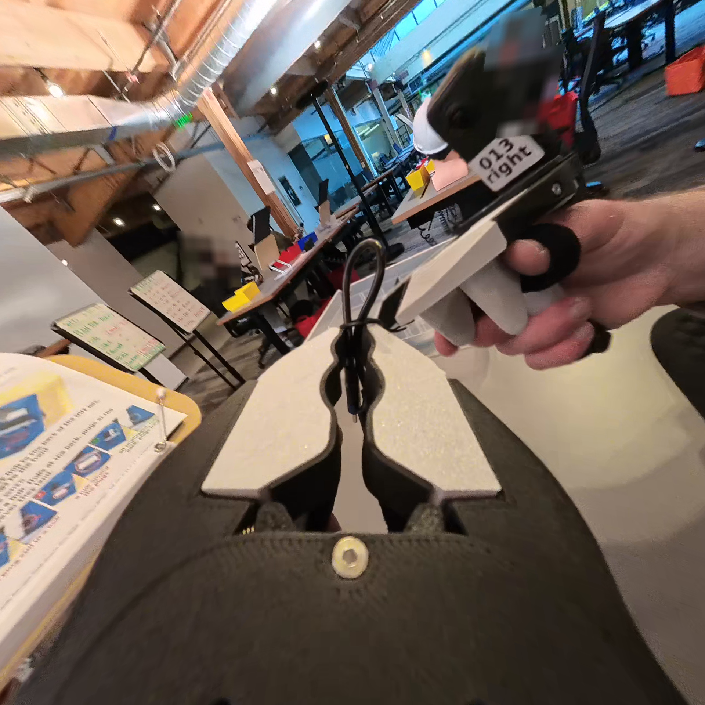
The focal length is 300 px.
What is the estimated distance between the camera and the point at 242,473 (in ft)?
0.22

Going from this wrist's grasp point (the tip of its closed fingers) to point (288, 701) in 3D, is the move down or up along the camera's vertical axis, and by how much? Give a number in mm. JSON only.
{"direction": "down", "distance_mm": 53}

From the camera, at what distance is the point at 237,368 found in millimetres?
3836

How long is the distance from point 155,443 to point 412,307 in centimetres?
32.7

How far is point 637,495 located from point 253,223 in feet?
8.62

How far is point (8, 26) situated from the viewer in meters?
2.25

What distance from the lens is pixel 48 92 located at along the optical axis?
316.4 cm

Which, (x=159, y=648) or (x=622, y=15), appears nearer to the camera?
(x=159, y=648)

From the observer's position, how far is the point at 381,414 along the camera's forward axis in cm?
8.1

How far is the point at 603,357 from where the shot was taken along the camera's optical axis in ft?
1.05

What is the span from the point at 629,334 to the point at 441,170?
1.52m

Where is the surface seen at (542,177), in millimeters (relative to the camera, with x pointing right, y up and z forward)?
(95, 88, 148)

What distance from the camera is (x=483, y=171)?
0.21 m

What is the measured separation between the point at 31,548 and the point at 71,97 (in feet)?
13.77

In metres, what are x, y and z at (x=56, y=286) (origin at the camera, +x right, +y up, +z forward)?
(-3.605, 0.807, 3.601)

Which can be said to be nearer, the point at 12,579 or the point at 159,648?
the point at 159,648

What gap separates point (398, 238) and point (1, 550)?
473.4cm

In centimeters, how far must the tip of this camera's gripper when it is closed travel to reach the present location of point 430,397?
6.5

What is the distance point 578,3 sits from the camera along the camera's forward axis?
424.4cm

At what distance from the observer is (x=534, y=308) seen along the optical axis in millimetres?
184

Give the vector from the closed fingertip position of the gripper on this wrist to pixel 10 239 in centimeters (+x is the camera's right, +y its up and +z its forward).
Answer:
(-390.7, 128.2, 323.3)

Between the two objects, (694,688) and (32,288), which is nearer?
(694,688)

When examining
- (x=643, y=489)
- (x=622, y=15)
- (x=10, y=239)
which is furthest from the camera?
(x=622, y=15)

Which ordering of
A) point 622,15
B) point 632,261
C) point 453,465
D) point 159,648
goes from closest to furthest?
1. point 159,648
2. point 453,465
3. point 632,261
4. point 622,15

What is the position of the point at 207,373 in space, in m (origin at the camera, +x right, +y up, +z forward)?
(-2.180, -0.312, 4.452)

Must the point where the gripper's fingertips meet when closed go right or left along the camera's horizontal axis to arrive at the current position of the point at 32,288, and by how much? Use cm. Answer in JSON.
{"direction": "left", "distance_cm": 370.5}

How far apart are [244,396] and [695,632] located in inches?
10.83
